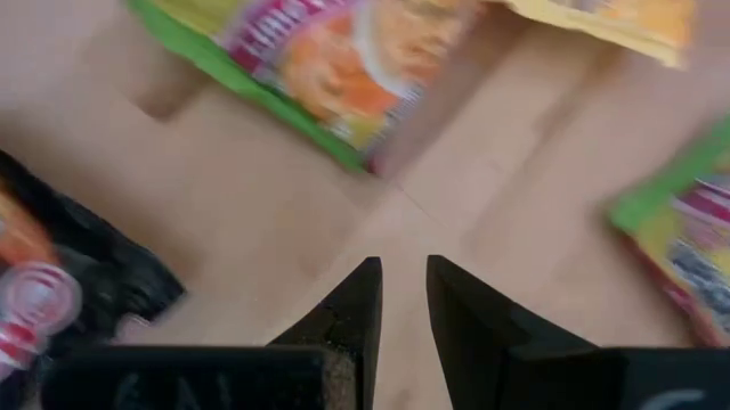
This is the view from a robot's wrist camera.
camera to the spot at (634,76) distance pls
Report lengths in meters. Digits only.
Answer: 0.205
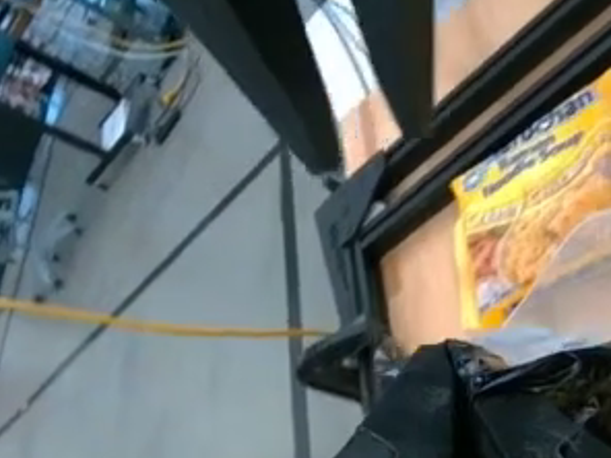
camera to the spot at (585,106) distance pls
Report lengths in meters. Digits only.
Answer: 0.367
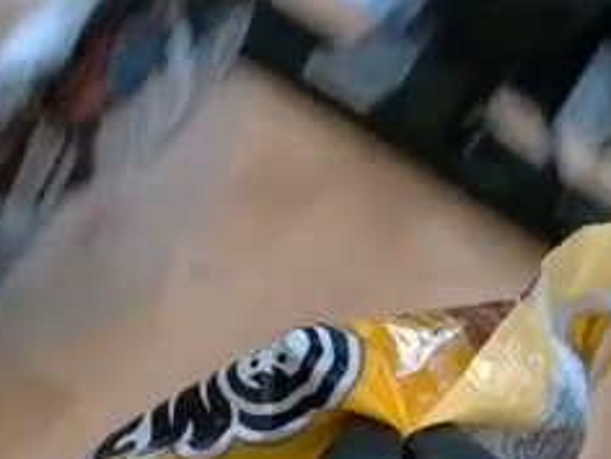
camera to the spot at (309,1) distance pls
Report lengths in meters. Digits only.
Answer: 0.668
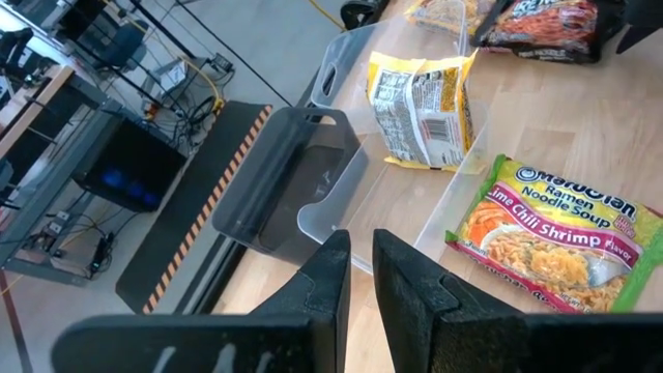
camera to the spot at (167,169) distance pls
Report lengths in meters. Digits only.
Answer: 2.266
